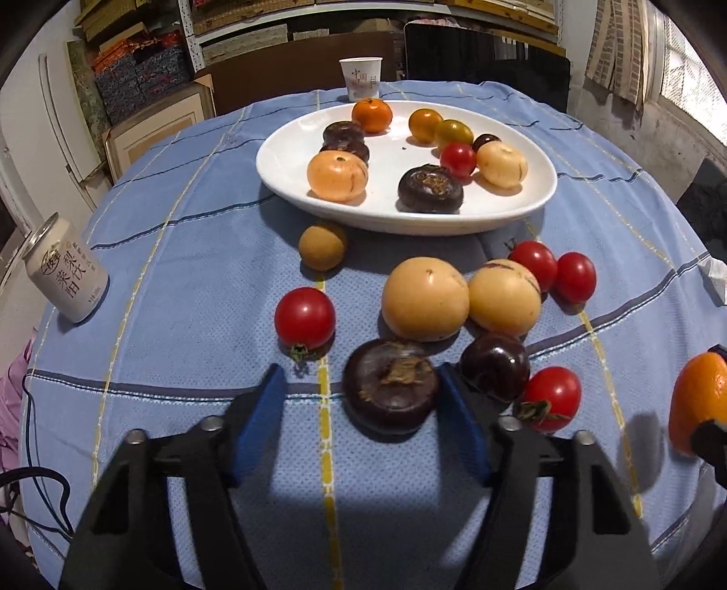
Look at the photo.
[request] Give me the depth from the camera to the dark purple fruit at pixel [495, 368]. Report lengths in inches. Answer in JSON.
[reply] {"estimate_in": 3.9}
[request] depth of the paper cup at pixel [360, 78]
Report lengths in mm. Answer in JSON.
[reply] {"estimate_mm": 353}
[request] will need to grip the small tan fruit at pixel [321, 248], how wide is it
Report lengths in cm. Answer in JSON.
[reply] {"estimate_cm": 2.7}
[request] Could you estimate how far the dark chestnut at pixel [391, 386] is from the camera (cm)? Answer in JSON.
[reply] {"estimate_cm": 10.2}
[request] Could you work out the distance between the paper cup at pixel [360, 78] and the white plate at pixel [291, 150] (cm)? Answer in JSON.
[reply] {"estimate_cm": 26.7}
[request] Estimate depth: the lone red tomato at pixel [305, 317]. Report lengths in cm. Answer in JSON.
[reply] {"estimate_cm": 12.1}
